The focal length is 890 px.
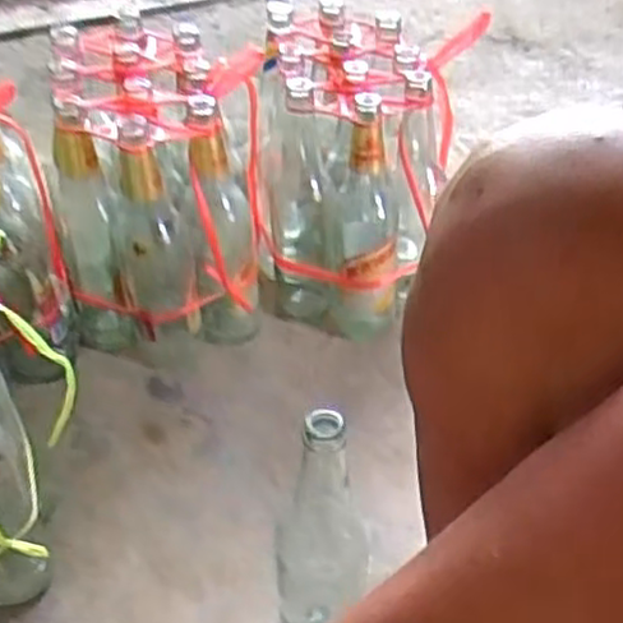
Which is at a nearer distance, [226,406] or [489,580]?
[489,580]

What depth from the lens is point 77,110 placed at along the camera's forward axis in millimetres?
892

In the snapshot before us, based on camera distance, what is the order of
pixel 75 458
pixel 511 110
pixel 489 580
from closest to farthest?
pixel 489 580 → pixel 75 458 → pixel 511 110

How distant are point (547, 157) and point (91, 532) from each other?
64.3 cm

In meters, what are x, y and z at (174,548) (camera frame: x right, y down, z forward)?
(-0.127, 0.220, 0.816)

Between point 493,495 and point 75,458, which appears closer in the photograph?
point 493,495

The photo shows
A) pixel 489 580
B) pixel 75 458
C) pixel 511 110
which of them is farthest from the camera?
pixel 511 110

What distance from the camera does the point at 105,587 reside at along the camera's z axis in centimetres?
79.0

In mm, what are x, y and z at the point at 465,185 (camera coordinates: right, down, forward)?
(61, -49, 360)

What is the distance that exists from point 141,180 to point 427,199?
1.034 ft

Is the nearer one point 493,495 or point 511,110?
point 493,495

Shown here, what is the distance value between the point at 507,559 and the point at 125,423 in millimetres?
709

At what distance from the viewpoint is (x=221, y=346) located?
1.032 m

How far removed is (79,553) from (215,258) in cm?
33.3

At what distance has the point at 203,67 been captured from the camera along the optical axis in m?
0.986

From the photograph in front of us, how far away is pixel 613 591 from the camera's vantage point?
11.13 inches

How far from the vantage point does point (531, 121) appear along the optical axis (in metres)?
1.471

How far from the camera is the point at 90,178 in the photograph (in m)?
0.930

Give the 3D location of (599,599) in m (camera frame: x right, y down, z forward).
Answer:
(0.098, 0.097, 0.284)

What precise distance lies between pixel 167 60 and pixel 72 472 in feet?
1.426

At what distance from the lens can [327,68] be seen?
1003mm

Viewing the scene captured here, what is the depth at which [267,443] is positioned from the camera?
94.8 centimetres

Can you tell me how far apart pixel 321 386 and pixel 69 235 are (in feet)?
1.012
